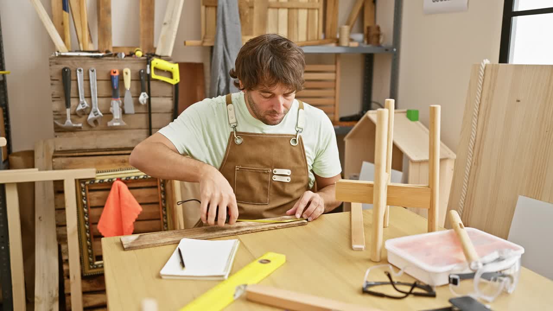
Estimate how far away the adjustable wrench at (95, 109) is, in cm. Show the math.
Edge pixels: (95, 68), (93, 126)
Actual size parallel to the image plane ~ 31.9 cm
Size in pixels = sqrt((95 - 93)**2 + (126 - 68)**2) = 58 px
Focal length ~ 480 px
Depth = focal length * actual size / size in pixels = 480 * 31.9 / 58 = 264.0 cm
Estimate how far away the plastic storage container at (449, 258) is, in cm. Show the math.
Edge pixels: (394, 266), (521, 246)
Actual size parallel to the image plane ~ 28.6 cm
Size in pixels = sqrt((521 - 394)**2 + (266 - 246)**2) = 129 px
Depth = focal length * actual size / size in pixels = 480 * 28.6 / 129 = 106.4 cm
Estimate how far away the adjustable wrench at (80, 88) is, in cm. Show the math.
Edge pixels: (82, 68), (80, 116)
Actual size parallel to the image plane ~ 26.1 cm
Size in pixels = sqrt((82 - 80)**2 + (116 - 68)**2) = 48 px
Depth = focal length * actual size / size in pixels = 480 * 26.1 / 48 = 261.0 cm
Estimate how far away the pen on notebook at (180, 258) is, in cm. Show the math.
Edge pixels: (178, 246), (183, 269)
Actual size parallel to the image plane ~ 5.4 cm
Size in pixels = sqrt((183 - 178)**2 + (269 - 246)**2) = 24 px
Depth = focal length * actual size / size in pixels = 480 * 5.4 / 24 = 108.0 cm
